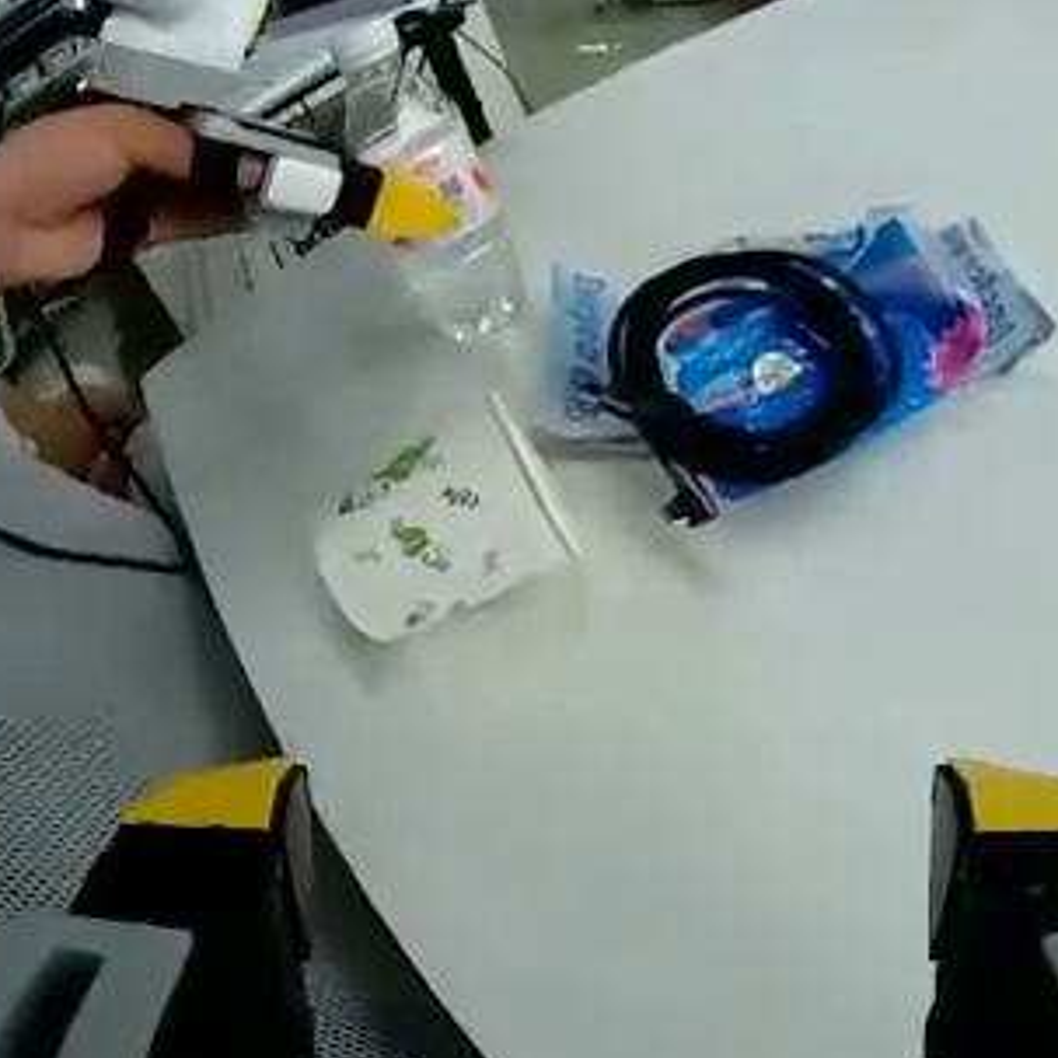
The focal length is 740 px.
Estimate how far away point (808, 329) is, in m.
0.283
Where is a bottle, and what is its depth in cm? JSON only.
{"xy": [399, 116], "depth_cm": 30.4}
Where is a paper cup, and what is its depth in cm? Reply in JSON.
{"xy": [452, 518], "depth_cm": 22.9}
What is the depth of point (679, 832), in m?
0.187
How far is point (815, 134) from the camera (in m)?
0.463
